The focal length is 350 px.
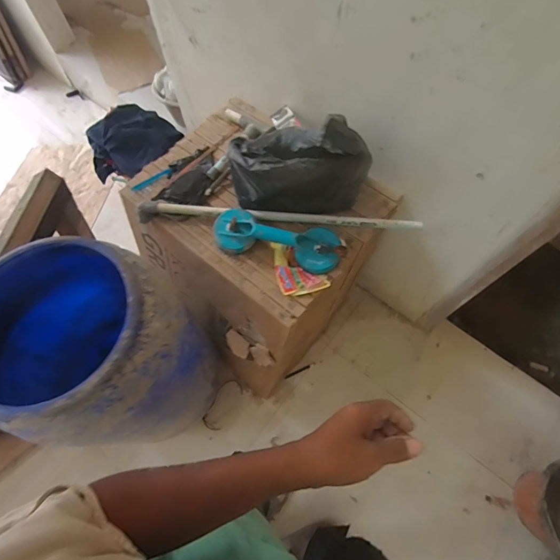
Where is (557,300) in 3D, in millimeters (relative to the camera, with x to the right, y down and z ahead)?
(1280, 94, 1622)

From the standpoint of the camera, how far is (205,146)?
102.5cm

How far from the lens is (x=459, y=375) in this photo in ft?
4.41

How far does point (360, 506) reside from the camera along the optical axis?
1.15 metres

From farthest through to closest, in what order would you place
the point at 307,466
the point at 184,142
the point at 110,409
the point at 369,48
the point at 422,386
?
the point at 422,386
the point at 184,142
the point at 369,48
the point at 110,409
the point at 307,466

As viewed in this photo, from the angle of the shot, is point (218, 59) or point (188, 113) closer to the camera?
point (218, 59)

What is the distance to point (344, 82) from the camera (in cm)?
81.2

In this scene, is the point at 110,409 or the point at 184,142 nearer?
the point at 110,409

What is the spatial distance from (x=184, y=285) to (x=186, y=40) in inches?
28.63

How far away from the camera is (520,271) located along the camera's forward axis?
175.1 centimetres

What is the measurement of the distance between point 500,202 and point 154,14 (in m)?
1.08

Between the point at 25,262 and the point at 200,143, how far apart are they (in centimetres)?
56.7

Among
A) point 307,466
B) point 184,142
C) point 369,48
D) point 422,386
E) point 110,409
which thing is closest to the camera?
point 307,466

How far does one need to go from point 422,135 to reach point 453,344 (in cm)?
91.4

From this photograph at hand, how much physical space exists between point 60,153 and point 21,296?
1.30 meters

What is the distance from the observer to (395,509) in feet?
3.75

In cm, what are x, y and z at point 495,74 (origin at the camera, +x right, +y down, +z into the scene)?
(37.0, -35.3, 60.4)

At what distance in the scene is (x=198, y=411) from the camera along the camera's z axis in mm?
1011

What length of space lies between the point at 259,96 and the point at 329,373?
987 millimetres

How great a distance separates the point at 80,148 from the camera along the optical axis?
1764mm

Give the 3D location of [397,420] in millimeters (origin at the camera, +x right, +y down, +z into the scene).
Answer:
(129, 153, 385)

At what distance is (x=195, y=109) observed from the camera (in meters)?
1.27

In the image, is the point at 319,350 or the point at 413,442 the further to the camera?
the point at 319,350
